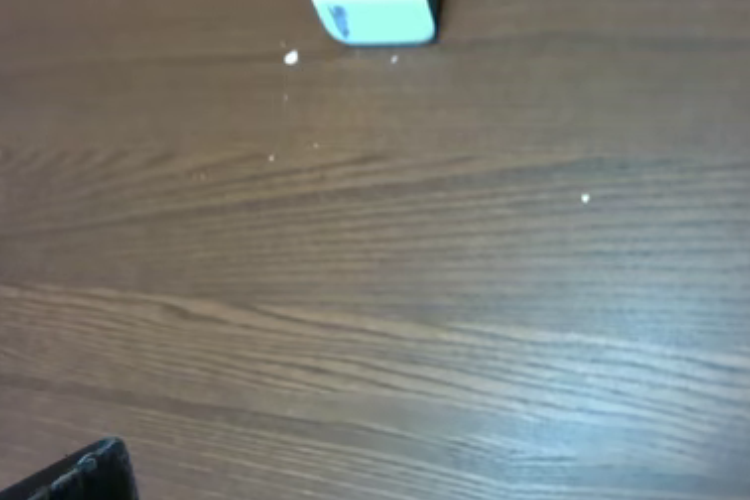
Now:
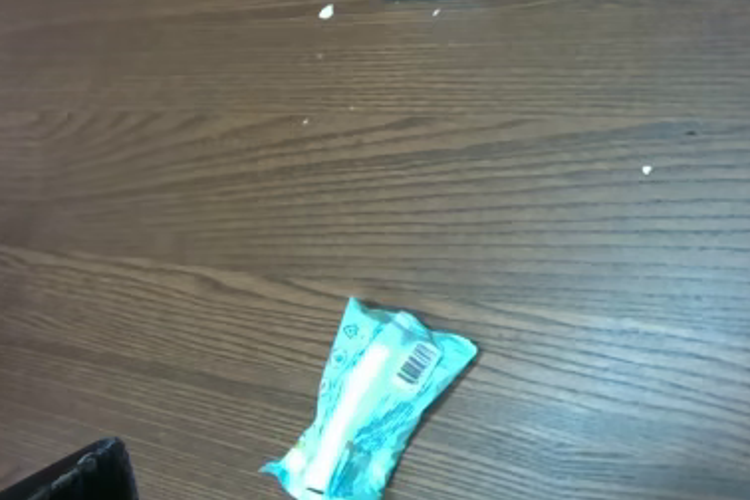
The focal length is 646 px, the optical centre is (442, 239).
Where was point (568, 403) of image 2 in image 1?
[518, 412]
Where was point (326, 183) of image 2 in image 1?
[290, 215]
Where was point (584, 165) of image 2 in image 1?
[529, 196]
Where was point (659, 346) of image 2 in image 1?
[600, 356]
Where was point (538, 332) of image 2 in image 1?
[490, 348]
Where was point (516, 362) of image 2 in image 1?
[470, 375]
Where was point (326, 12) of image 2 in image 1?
[291, 58]
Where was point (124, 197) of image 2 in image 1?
[89, 230]
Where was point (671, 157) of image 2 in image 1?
[606, 188]
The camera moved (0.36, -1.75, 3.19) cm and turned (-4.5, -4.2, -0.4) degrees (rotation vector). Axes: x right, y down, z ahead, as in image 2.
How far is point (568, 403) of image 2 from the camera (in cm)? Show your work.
In image 1: (518, 412)
Lens distortion: small
Without the rotation = (518, 412) rotated by (4.5, 4.2, 0.4) degrees = (564, 361)
Shift in y = 361 - 403 = -42 px
Pixels from centre = 361 - 239 = 122 px
Depth = (focal length · move down - pixels from centre · move ahead) / shift = (646 · (-1.75) - 122 · 3.19) / (-42) = (-1130.5 - 389.18) / (-42) = -1519.68 / (-42) = 36.2 cm
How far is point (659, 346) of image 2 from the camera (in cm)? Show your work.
In image 1: (600, 356)
Lens distortion: small
Without the rotation = (600, 356) rotated by (4.5, 4.2, 0.4) degrees = (648, 307)
Shift in y = 307 - 346 = -39 px
Pixels from centre = 307 - 239 = 68 px
Depth = (focal length · move down - pixels from centre · move ahead) / shift = (646 · (-1.75) - 68 · 3.19) / (-39) = (-1130.5 - 216.92) / (-39) = -1347.42 / (-39) = 34.5 cm
